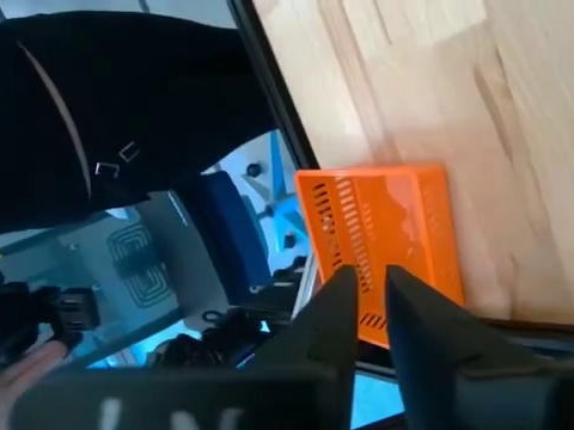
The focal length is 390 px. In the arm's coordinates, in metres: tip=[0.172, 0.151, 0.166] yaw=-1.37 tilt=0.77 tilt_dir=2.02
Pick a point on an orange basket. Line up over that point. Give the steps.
Orange basket: at (377, 209)
Spot straight below the gripper: (566, 133)
Error right in the image ≈ -0.130 m
Error up in the image ≈ -0.100 m
Image right, in the arm's axes = (cos(yaw), sin(yaw)) = (cos(-1.37), sin(-1.37)) = (0.199, -0.980)
Image up, in the arm's axes = (-sin(yaw), cos(yaw)) = (0.980, 0.199)
Move = error right * image right + error up * image up = -0.130 * (0.199, -0.980) + (-0.100) * (0.980, 0.199) = (-0.124, 0.108) m
Goal = tip + move = (0.172, 0.151) + (-0.124, 0.108) = (0.048, 0.259) m
Length of the move = sqrt((-0.124)^2 + 0.108^2) = 0.164 m
Lined up to begin with (within 0.02 m)? 0.164 >= 0.02, so no
